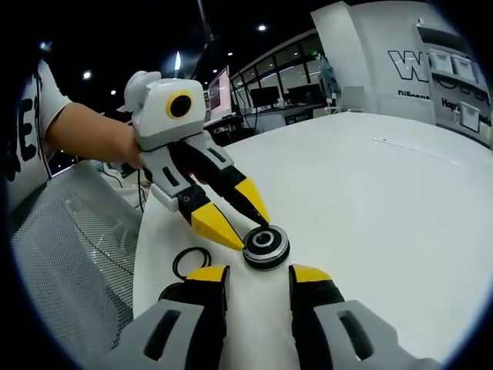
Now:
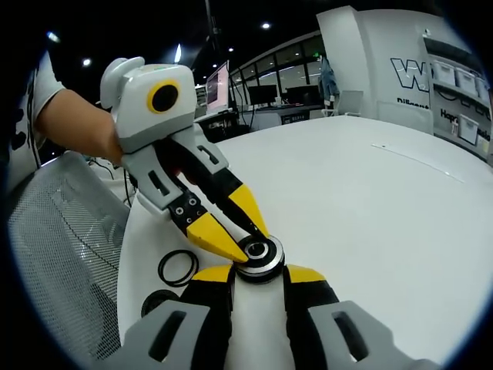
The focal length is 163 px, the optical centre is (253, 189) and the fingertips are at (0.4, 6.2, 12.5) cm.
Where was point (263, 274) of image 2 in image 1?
[268, 260]
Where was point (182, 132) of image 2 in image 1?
[194, 137]
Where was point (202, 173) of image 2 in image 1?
[213, 169]
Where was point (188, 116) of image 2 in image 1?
[200, 123]
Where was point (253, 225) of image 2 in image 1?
[256, 211]
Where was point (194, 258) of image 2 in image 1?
[207, 254]
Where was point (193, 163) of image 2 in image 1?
[204, 161]
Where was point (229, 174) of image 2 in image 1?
[234, 170]
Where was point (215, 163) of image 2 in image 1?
[222, 161]
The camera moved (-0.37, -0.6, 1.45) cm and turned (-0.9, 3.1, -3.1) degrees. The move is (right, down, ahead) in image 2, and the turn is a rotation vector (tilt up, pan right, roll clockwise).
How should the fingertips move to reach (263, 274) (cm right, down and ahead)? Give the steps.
Match in image 1: (268, 260)
Lens distortion: too large to triangulate
Depth by eye ≈ 11.2 cm
Right of the camera ≈ 0.7 cm
Down from the camera ≈ 6.4 cm
From the fingertips = (right, down, depth) - fingertips = (0.7, 6.4, 11.2) - (0.4, 6.2, 12.5) = (0.3, 0.2, -1.3) cm
Would closing now pinch that exact spot? yes
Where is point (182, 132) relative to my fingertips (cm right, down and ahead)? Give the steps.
Match in image 1: (194, 137)
Lens distortion: too large to triangulate
Depth by eye ≈ 14.4 cm
Right of the camera ≈ -7.0 cm
Down from the camera ≈ -5.6 cm
From the fingertips = (right, down, depth) - fingertips = (-7.0, -5.6, 14.4) - (0.4, 6.2, 12.5) = (-7.4, -11.8, 1.9) cm
Would closing now pinch that exact spot? no
